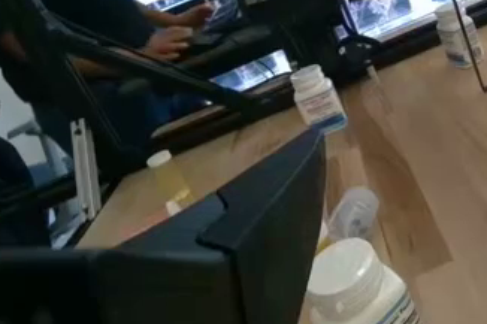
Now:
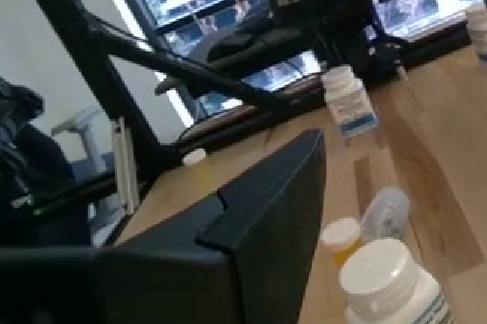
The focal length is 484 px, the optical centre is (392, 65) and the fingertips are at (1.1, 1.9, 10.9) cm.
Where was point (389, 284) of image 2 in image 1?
[354, 284]
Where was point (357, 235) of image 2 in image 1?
[325, 235]
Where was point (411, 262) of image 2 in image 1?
[377, 261]
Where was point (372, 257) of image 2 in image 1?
[338, 257]
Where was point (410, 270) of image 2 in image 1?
[375, 270]
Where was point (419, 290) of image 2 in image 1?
[384, 289]
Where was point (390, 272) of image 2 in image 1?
[356, 272]
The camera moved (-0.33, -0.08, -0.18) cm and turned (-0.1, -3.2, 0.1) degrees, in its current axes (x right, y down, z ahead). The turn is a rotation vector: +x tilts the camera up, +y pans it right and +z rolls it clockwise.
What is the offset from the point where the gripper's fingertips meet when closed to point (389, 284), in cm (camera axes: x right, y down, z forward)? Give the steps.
Same point in image 1: (354, 284)
Lens distortion: small
Corrected for the turn = (354, 284) rotated by (0.1, 3.2, -0.1) degrees = (382, 282)
Shift in x = 382 - 389 = -7 px, too small to triangulate
Depth by eye ≈ 23.7 cm
Right of the camera = (x - centre x) * depth / focal length = (389 - 392) * 23.7 / 484 = -0.1 cm
Down from the camera = (y - centre y) * depth / focal length = (284 - 65) * 23.7 / 484 = 10.7 cm
Offset = (right, down, depth) - fingertips = (-0.1, 10.7, 23.7) - (1.1, 1.9, 10.9) = (-1.2, 8.8, 12.8) cm
If I closed now, would that point be between the fingertips? no
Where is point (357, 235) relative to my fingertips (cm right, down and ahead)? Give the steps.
Same point in image 1: (325, 235)
Lens distortion: small
Corrected for the turn = (325, 235) rotated by (0.1, 3.2, -0.1) degrees = (353, 233)
Shift in x = 353 - 357 = -4 px, too small to triangulate
Depth by eye ≈ 32.7 cm
Right of the camera = (x - centre x) * depth / focal length = (357 - 392) * 32.7 / 484 = -2.4 cm
Down from the camera = (y - centre y) * depth / focal length = (235 - 65) * 32.7 / 484 = 11.5 cm
Offset = (right, down, depth) - fingertips = (-2.4, 11.5, 32.7) - (1.1, 1.9, 10.9) = (-3.5, 9.6, 21.8) cm
If I closed now, would that point be between the fingertips? no
